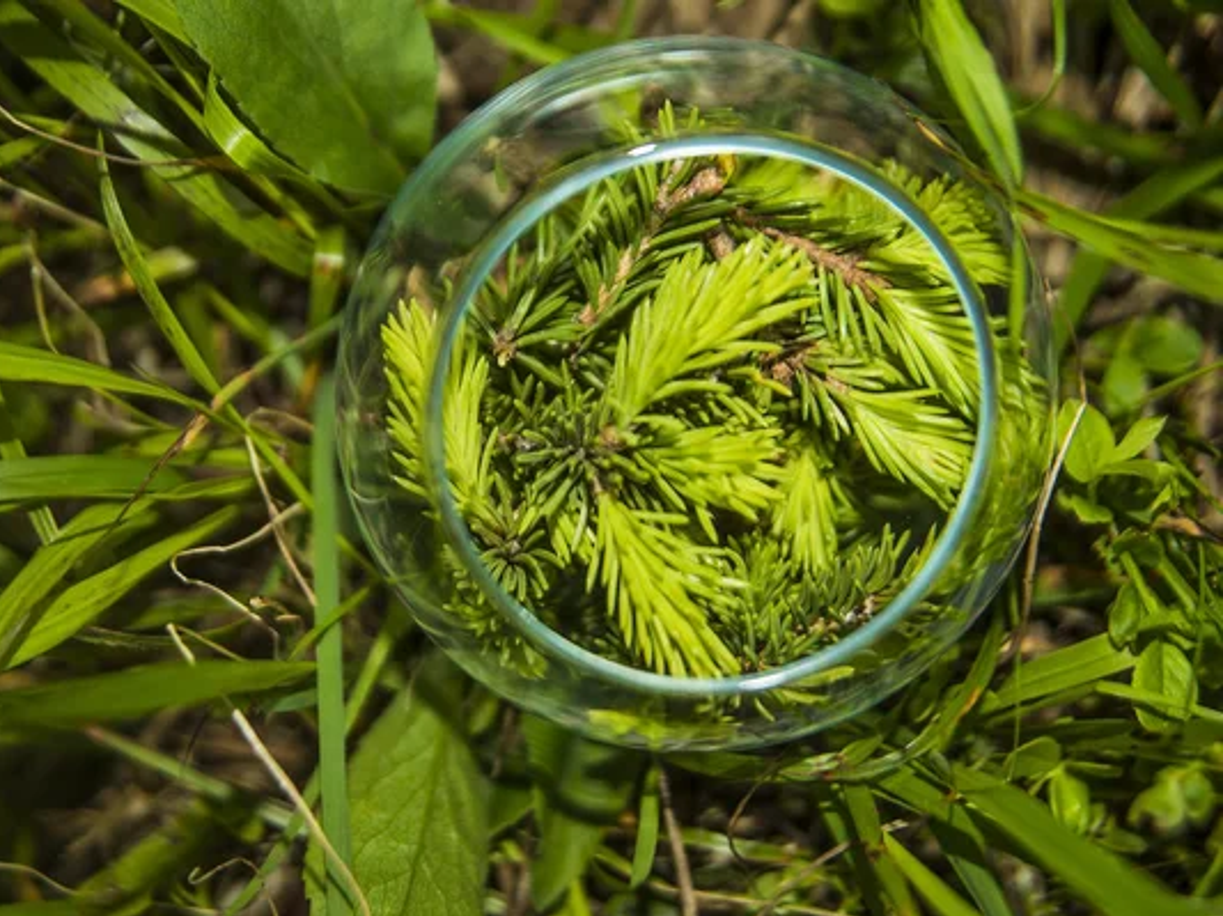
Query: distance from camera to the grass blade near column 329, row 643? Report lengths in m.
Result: 0.309
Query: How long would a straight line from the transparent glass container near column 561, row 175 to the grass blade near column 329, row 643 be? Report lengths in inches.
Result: 3.4
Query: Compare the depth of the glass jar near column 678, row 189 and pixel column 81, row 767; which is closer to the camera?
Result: glass jar near column 678, row 189
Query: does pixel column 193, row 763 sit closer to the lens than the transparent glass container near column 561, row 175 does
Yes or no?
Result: No
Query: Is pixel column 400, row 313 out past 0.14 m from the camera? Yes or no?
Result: Yes
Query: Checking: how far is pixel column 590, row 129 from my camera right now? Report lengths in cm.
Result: 28.9
